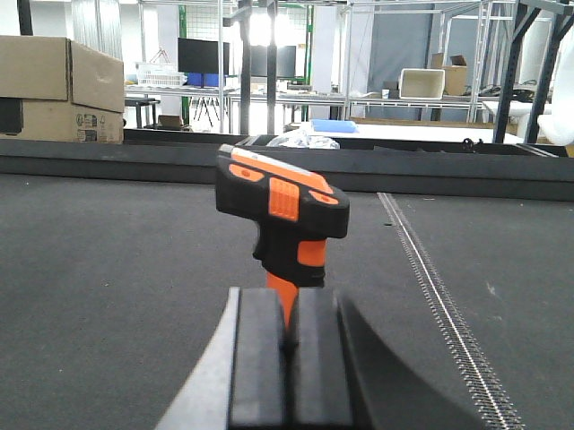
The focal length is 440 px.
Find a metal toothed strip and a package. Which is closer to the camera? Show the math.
Metal toothed strip: pixel (497, 411), depth: about 34.0 cm
Package: pixel (63, 85), depth: about 95.9 cm
Compare the depths: 34.0 < 95.9
Closer to the camera: metal toothed strip
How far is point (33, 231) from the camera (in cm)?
66.5
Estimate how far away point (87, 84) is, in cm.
103.4
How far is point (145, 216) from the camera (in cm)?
74.8
